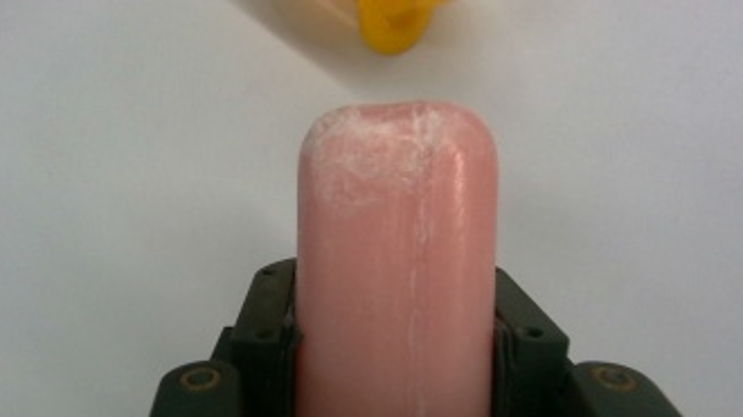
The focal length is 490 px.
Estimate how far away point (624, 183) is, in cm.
20.0
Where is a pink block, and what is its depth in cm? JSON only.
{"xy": [397, 161], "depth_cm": 6.9}
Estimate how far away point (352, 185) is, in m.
0.070
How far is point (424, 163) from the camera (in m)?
0.068
